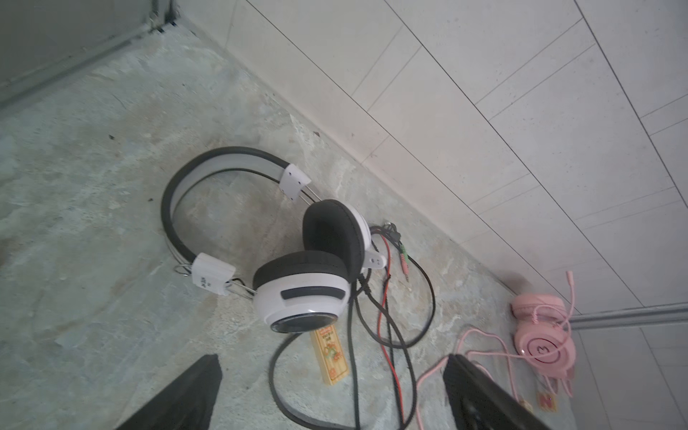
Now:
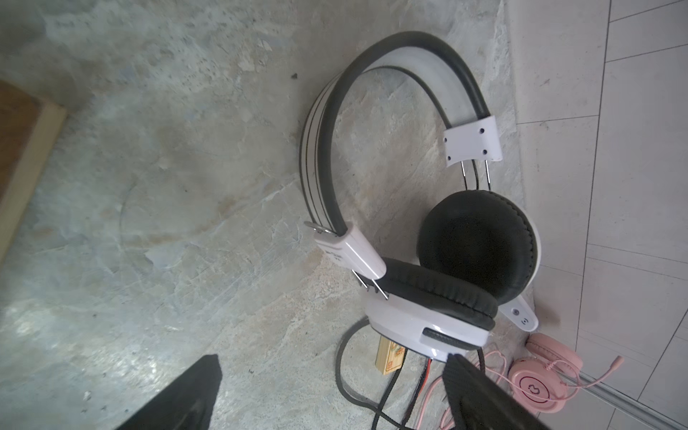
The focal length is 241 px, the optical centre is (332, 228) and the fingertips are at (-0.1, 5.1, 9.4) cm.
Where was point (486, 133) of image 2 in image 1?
[292, 173]
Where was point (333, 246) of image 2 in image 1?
[190, 272]
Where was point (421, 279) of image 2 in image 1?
[268, 265]
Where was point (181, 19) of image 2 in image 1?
[65, 200]
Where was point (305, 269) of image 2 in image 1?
[204, 313]
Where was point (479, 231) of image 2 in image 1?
[320, 226]
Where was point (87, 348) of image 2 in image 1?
out of view
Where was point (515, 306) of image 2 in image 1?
[370, 257]
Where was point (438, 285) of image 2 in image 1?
[279, 261]
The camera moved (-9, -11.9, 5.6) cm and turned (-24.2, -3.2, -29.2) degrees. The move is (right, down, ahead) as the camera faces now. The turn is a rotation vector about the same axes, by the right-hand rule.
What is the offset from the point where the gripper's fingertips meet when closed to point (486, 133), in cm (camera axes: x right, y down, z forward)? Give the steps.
Same point in image 1: (292, 173)
Lens distortion: small
Corrected for the turn = (292, 173) rotated by (24.2, 3.2, 29.2) degrees = (366, 38)
Disparity in x = 366 - 486 = -120 px
Pixels from centre = 366 - 332 = 34 px
Depth = (focal length * move right - pixels from centre * move ahead) / disparity = (241 * (-9) - 34 * 5.6) / (-120) = (-2169 - 190.4) / (-120) = -2359.4 / (-120) = 19.7 cm
Right of the camera ≈ 12.6 cm
Down from the camera ≈ -7.2 cm
Offset = (right, down, depth) - fingertips = (12.6, -7.2, 19.7) - (-0.1, 5.1, 9.4) = (12.7, -12.3, 10.3) cm
Between the fingers? no
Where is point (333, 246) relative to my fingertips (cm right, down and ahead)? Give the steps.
Same point in image 1: (190, 272)
Lens distortion: small
Corrected for the turn = (190, 272) rotated by (24.2, 3.2, 29.2) degrees = (220, 97)
Disparity in y = 97 - 246 = -149 px
Pixels from centre = 97 - 228 = -131 px
Depth = (focal length * move down - pixels from centre * move ahead) / disparity = (241 * (-11.9) - (-131) * 5.6) / (-149) = (-2867.9 - (-733.6)) / (-149) = -2134.3 / (-149) = 14.3 cm
Right of the camera = (x - centre x) * depth / focal length = (333 - 332) * 14.3 / 241 = 0.1 cm
Down from the camera = (y - centre y) * depth / focal length = (246 - 228) * 14.3 / 241 = 1.1 cm
Offset = (right, down, depth) - fingertips = (0.1, 1.1, 14.3) - (-0.1, 5.1, 9.4) = (0.2, -4.0, 4.9) cm
Between the fingers? no
